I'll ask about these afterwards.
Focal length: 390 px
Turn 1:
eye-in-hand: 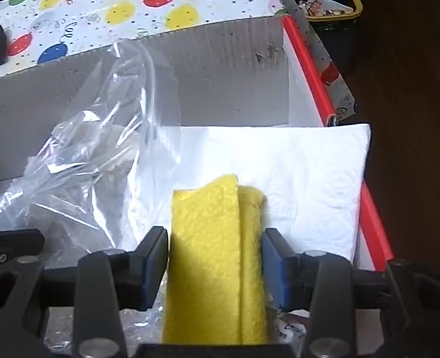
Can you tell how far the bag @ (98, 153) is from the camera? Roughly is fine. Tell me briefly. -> Around 20 centimetres.
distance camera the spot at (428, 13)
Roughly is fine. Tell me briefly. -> Its depth is about 146 centimetres.
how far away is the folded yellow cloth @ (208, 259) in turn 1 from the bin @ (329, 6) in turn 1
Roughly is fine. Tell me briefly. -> Best guess: 123 centimetres.
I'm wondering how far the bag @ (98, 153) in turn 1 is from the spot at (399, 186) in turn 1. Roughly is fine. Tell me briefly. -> I'd say 104 centimetres.
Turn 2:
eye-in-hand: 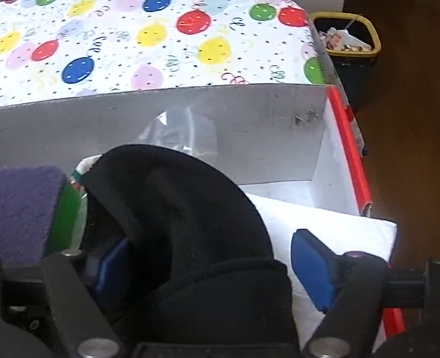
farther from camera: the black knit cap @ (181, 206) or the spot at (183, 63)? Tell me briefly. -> The spot at (183, 63).
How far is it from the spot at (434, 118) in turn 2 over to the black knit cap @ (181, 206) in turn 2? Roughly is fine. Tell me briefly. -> About 144 centimetres.
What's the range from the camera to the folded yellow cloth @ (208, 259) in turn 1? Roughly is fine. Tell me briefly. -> The folded yellow cloth @ (208, 259) in turn 1 sits about 14 centimetres away.
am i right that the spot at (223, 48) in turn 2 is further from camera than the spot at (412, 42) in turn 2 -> nope
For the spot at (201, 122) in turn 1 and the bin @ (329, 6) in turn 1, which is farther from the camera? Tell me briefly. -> Farther: the bin @ (329, 6) in turn 1
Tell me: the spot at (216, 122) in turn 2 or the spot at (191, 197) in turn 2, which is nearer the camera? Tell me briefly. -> Going with the spot at (191, 197) in turn 2.
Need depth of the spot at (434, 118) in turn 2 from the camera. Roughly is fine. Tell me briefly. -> About 131 centimetres.
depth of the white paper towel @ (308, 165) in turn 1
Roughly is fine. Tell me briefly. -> About 17 centimetres from the camera.
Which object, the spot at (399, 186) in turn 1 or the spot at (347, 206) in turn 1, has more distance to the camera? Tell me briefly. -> I think the spot at (399, 186) in turn 1.
